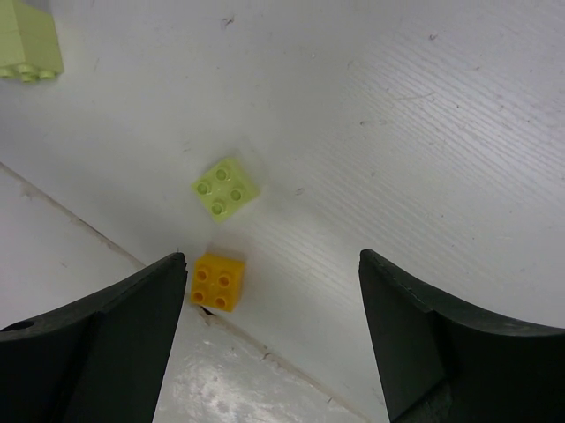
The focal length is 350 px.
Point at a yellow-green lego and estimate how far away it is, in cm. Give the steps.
Location: (227, 189)
Edges: (210, 168), (240, 207)
Size in pixels = √((240 − 210)² + (207 − 168)²) = 49 px
Physical size ≈ 3.2 cm
Depth = focal length × physical size ÷ size in pixels = 350 × 3.2 ÷ 49 = 22.9 cm
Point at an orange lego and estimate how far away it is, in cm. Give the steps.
Location: (218, 281)
Edges: (212, 307), (223, 256)
Size in pixels = √((223 − 212)² + (307 − 256)²) = 52 px
Physical size ≈ 3.6 cm
Depth = focal length × physical size ÷ size in pixels = 350 × 3.6 ÷ 52 = 24.2 cm
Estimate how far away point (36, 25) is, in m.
0.231
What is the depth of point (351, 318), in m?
0.246
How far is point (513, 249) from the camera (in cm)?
21.9
